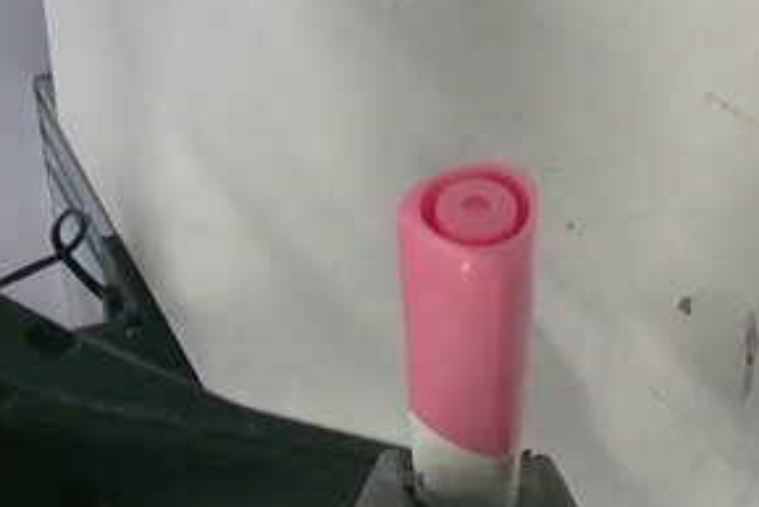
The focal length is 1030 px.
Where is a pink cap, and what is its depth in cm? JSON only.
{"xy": [466, 224], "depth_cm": 8.4}
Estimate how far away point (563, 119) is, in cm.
20.1
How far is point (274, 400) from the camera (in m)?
0.408
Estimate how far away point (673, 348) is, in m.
0.187
